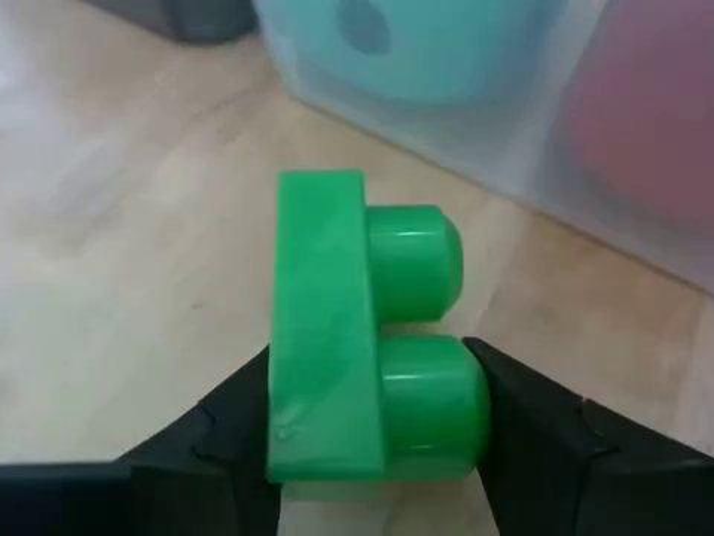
### What's nearer the camera in this picture, the flat underside at x=292, y=439 or point x=109, y=359?
flat underside at x=292, y=439

### Give the depth of point x=531, y=408 relative to the camera. (in cm) Leave out the unit.
7.3

### How far is the green two-stud brick at x=359, y=371 from where the picture was taken? (in cm) Leave out the unit.
8.0

### how far away is point x=268, y=227 from the camera in this shot
(in cm) Leave out the unit.
14.1

### Give me the range from the camera to point x=182, y=419. (in cm) Leave out the unit.
6.8

### Depth to point x=368, y=224, please. (in cm) Leave out the unit.
9.6

### Estimate the distance between the camera and point x=323, y=346. (in cm) Leave out the unit.
8.1

### From this vantage point, how far off is point x=350, y=462? (in cm) Leave out the unit.
7.3

